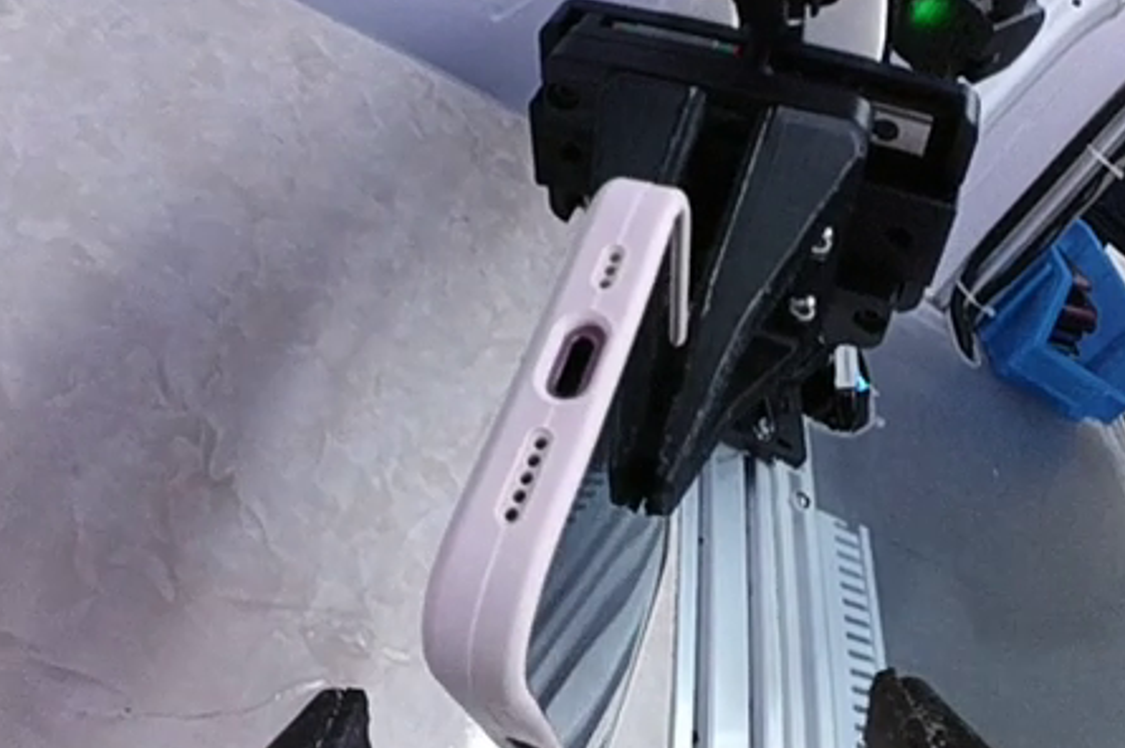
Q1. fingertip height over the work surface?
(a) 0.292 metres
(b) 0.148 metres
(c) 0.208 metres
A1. c

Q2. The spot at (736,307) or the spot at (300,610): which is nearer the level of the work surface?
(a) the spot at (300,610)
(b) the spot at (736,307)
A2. a

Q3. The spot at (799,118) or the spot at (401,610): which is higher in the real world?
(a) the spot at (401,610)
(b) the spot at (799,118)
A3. b

